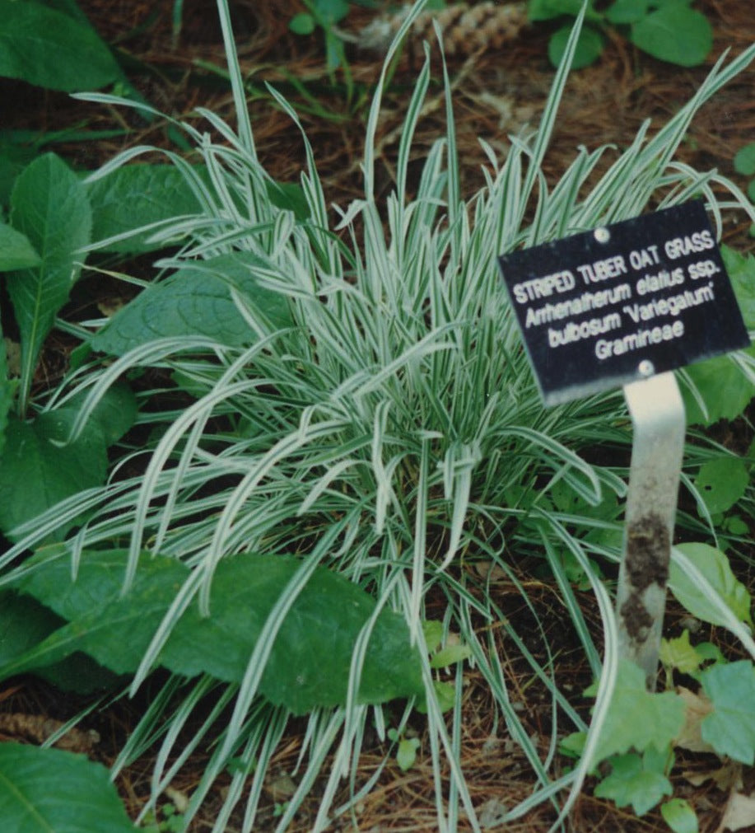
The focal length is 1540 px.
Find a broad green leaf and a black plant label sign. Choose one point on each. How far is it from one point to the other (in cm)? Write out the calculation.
Broad green leaf: at (226, 626), depth: about 74.6 cm
Black plant label sign: at (623, 302), depth: about 69.7 cm
Difference in the image plane: about 24.0 cm
Depth difference = 74.6 - 69.7 = 4.9 cm
Distance = sqrt(difference in the image plane^2 + depth difference^2) = sqrt(24.0^2 + 4.9^2) = 24.5 cm
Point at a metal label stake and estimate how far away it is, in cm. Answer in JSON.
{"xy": [649, 517], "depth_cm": 70.6}
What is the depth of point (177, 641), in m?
0.74
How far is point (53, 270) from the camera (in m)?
0.90
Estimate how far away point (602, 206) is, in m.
0.86
